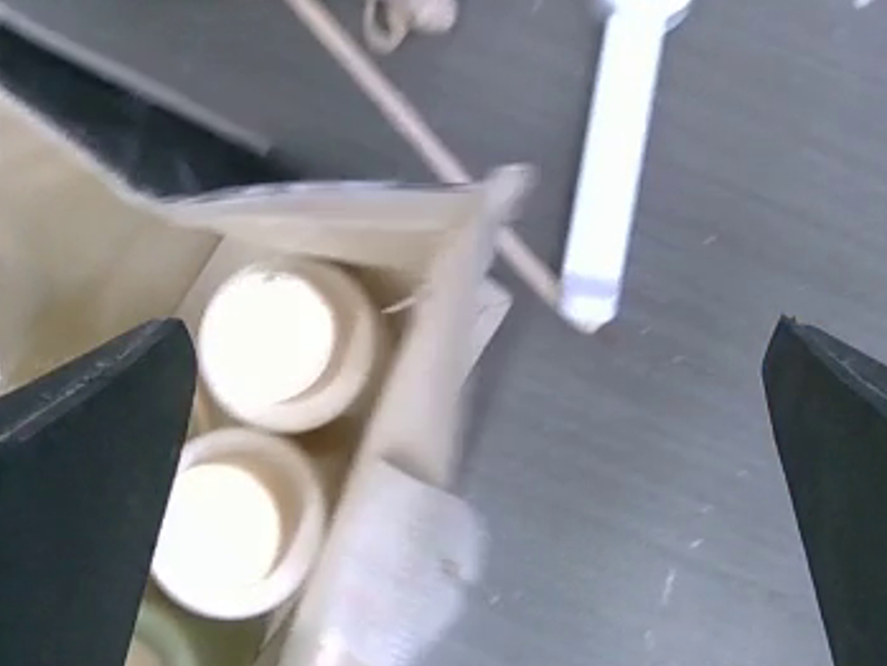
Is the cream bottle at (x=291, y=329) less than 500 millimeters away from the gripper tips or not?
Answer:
yes
